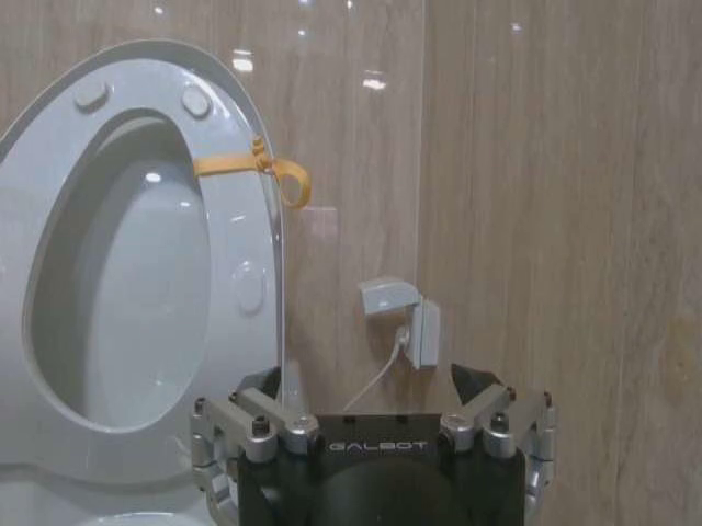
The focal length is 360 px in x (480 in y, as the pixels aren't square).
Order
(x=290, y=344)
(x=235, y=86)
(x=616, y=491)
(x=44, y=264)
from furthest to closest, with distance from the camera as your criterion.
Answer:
(x=290, y=344) → (x=235, y=86) → (x=44, y=264) → (x=616, y=491)

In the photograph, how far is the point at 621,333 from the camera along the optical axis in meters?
0.34

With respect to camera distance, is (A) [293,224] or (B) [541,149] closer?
(B) [541,149]

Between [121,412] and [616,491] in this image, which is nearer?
[616,491]

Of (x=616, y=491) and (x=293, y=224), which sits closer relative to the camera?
(x=616, y=491)

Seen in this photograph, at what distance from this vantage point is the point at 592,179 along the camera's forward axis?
0.38m

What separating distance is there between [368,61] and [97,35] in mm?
590

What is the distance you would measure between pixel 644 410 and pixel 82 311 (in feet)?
2.06

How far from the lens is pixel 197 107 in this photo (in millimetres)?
476

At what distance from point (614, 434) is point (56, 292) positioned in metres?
0.63

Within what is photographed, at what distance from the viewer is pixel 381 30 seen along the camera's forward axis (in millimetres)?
835

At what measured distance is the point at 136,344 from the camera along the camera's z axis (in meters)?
0.47

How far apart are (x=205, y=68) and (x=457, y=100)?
0.50 m

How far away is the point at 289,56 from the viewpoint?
80.6cm

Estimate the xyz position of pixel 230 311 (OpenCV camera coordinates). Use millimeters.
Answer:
(-144, 38, 412)

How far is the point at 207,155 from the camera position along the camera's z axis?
0.46 metres

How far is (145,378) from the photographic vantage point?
18.52 inches

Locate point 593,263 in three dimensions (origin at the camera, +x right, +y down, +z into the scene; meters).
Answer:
(0.260, -0.004, 0.378)

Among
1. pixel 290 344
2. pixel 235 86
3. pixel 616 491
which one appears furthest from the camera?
pixel 290 344

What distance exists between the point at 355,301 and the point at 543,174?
445 mm

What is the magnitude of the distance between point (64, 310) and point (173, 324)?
0.12 meters

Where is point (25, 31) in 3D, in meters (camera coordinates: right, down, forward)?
(-0.682, -0.369, 0.729)

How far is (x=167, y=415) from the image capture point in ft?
1.31
